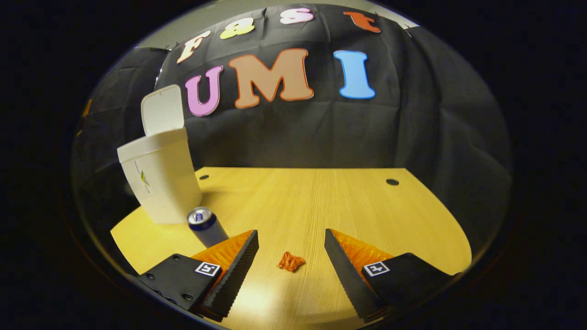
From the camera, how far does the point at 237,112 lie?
60.4 cm

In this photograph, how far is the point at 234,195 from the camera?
48.7cm

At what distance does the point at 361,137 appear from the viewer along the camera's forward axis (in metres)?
0.578

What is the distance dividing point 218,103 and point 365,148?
0.727 meters

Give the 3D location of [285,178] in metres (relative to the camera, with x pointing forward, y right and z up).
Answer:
(0.592, -0.017, 0.004)

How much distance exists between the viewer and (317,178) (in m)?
0.578

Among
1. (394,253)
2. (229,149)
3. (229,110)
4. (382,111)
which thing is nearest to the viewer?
(394,253)

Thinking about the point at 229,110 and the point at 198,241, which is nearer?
the point at 198,241

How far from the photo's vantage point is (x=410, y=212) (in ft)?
1.025

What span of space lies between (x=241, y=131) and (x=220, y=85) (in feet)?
0.996

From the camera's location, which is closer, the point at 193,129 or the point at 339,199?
the point at 339,199

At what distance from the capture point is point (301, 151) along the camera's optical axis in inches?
26.01

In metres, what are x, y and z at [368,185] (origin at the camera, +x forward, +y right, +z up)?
(0.488, 0.284, -0.027)

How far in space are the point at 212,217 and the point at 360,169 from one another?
617mm

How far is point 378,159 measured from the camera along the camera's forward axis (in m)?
0.609

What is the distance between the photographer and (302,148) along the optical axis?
0.652m

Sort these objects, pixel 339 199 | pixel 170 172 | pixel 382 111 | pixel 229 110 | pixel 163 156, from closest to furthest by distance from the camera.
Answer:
pixel 163 156, pixel 170 172, pixel 339 199, pixel 382 111, pixel 229 110

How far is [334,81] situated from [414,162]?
1.908ft

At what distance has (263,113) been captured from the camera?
23.36 inches

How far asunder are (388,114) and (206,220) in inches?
29.25

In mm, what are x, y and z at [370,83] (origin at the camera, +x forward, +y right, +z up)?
(445, 342, 456)

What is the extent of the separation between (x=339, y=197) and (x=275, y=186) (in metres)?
0.224

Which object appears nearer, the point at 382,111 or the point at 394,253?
the point at 394,253
